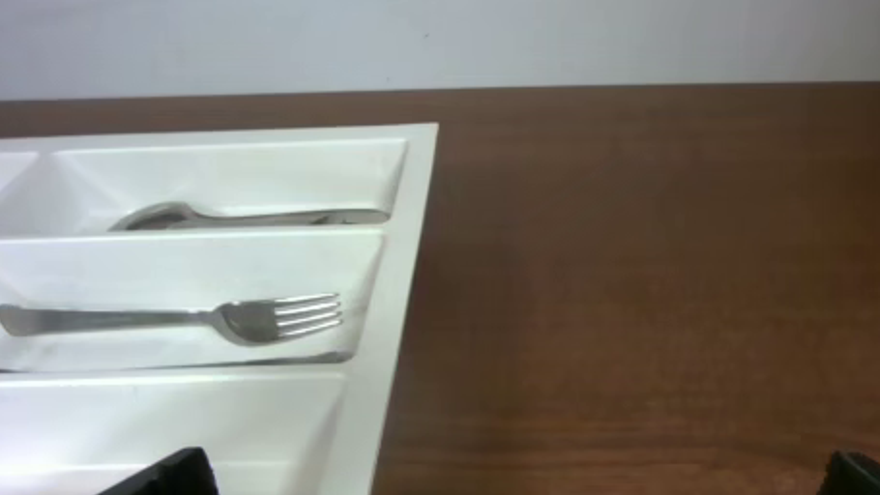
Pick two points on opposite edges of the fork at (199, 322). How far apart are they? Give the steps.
Physical size ~ 18.5 cm
Edges: (7, 328), (341, 318)
Size in the image = sqrt((341 - 7)**2 + (328 - 318)**2) = 334 px
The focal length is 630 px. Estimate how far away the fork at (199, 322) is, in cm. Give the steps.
Distance = focal length * physical size / size in the image = 630 * 18.5 / 334 = 34.9 cm
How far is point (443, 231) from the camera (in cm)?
41.7
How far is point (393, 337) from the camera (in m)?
0.25
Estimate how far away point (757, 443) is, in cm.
28.0
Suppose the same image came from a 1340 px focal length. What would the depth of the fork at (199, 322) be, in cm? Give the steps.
Distance = focal length * physical size / size in the image = 1340 * 18.5 / 334 = 74.2 cm
